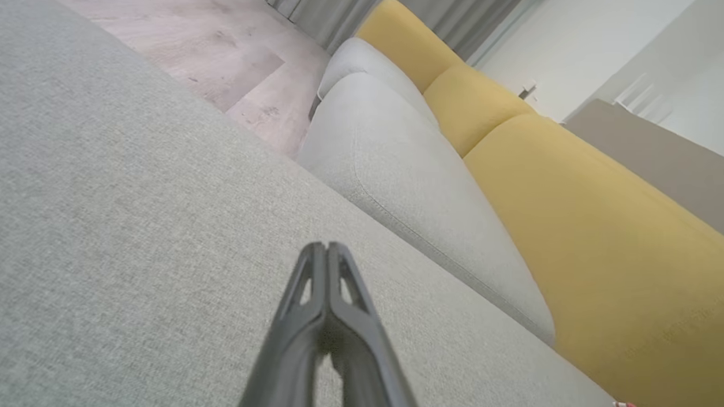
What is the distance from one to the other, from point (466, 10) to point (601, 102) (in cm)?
200.8

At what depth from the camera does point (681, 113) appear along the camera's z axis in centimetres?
171.8

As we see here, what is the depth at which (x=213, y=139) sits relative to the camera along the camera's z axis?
0.316 m

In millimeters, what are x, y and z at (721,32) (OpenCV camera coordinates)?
(1484, -708, 1704)

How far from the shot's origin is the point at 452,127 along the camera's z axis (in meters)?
1.941

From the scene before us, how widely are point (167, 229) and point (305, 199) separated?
15.4 centimetres

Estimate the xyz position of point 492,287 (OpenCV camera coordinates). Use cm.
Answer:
(22.8, 14.9, 70.0)

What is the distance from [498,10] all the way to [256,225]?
3.727 meters

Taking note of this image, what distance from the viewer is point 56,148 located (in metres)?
0.191

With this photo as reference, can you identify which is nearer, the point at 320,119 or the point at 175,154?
the point at 175,154

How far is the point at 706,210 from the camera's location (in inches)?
43.30

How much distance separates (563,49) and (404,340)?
2.470m

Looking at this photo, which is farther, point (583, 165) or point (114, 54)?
point (583, 165)

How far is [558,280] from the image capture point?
3.022ft

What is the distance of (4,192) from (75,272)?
50mm

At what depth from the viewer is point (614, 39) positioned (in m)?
1.945

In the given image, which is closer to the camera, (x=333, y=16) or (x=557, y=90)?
(x=557, y=90)

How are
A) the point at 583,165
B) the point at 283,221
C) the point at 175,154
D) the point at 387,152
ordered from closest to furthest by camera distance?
the point at 175,154, the point at 283,221, the point at 387,152, the point at 583,165

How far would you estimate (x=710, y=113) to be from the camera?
5.283ft

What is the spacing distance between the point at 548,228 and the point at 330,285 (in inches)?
43.11

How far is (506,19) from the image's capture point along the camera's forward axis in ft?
11.097

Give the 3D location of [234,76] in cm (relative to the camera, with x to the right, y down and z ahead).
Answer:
(-51.1, -51.3, 153.4)

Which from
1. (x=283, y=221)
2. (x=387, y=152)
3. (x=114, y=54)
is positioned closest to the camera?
(x=283, y=221)
